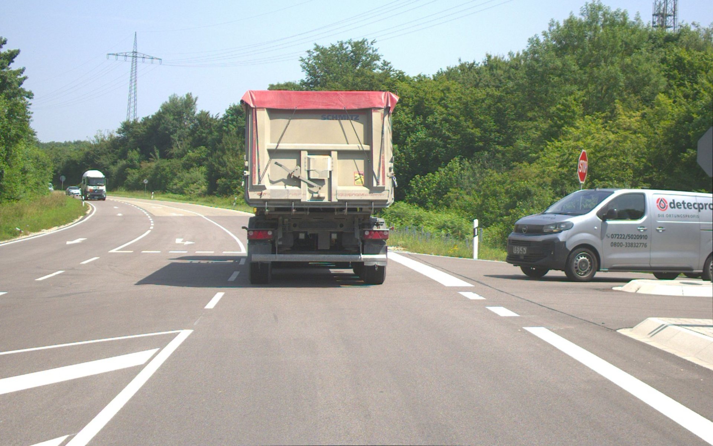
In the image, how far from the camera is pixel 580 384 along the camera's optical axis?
10.5 metres

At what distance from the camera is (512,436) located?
26.9 ft

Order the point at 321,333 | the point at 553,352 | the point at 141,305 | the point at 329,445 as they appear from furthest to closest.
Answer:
the point at 141,305, the point at 321,333, the point at 553,352, the point at 329,445

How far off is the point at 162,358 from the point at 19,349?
1.68 meters

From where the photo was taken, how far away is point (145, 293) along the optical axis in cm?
2041

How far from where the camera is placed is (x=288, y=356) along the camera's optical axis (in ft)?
40.4

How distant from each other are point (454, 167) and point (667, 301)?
47690 mm

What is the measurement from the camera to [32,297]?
19505mm

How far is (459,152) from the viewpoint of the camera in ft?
235

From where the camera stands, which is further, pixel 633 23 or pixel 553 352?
pixel 633 23

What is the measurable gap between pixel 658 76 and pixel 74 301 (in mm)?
43838

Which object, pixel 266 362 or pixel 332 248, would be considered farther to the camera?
pixel 332 248

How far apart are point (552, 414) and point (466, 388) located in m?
1.31

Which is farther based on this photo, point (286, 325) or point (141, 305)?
point (141, 305)

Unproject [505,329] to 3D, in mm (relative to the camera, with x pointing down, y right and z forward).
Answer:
(1292, 1780, 14933)

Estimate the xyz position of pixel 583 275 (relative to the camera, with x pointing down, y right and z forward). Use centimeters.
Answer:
(109, 438, 2433)

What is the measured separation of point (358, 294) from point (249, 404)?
35.5 feet

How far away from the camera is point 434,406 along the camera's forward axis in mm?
9387

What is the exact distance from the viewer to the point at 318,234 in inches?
857

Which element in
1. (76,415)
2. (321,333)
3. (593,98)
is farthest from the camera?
(593,98)

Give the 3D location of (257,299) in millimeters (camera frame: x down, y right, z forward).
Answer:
(1209, -1450, 19116)

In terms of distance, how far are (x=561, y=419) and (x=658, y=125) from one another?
43.9 metres

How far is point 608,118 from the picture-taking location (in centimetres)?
5817
